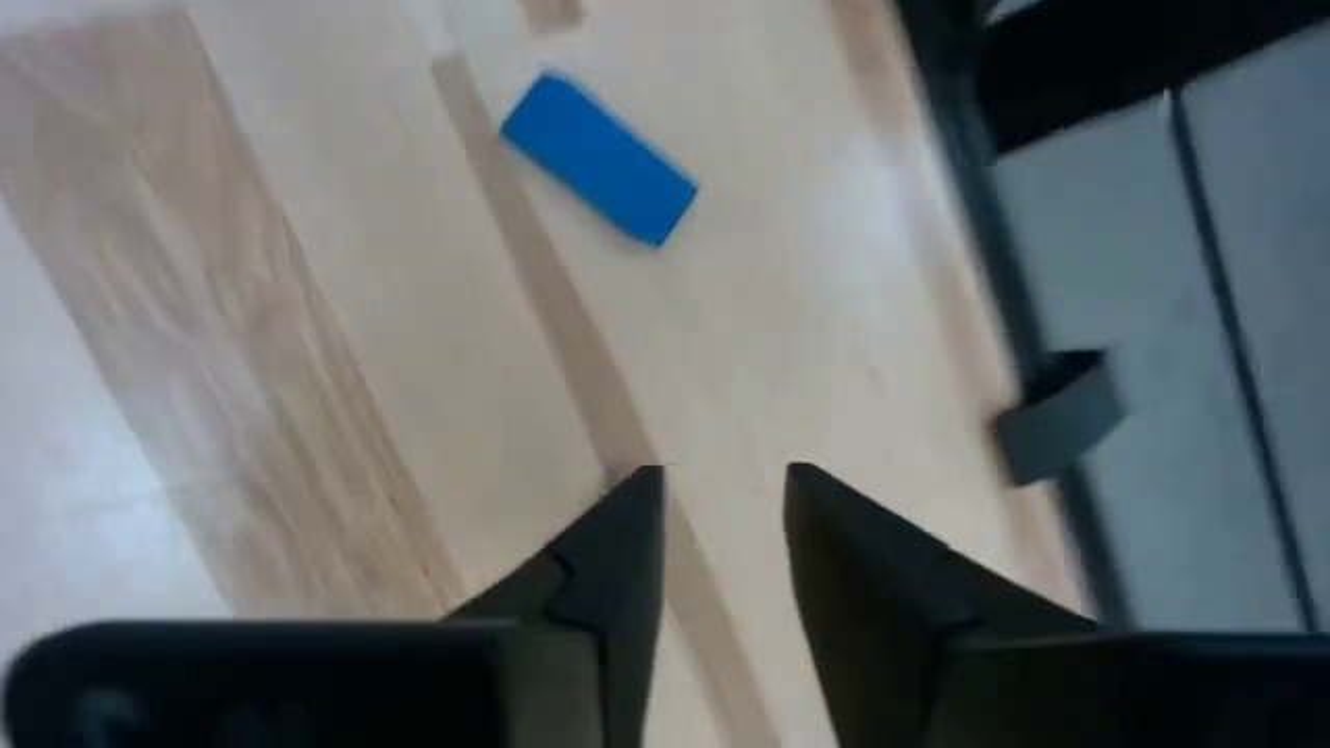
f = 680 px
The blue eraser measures 1in across.
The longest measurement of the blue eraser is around 2in.
